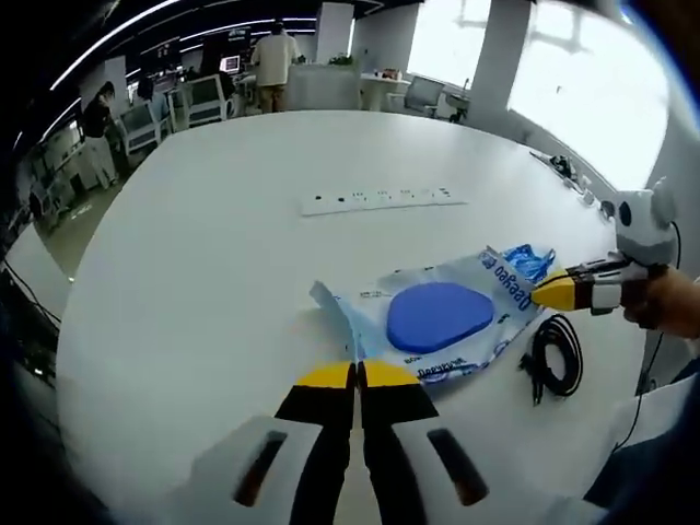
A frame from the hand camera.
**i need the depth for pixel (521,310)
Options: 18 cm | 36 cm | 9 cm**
18 cm

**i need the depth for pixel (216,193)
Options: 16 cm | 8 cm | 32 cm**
32 cm

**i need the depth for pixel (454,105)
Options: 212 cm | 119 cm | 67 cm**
212 cm

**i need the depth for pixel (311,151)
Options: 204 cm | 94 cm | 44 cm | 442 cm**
44 cm

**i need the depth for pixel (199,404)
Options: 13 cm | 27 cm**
13 cm

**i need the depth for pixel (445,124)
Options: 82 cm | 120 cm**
82 cm

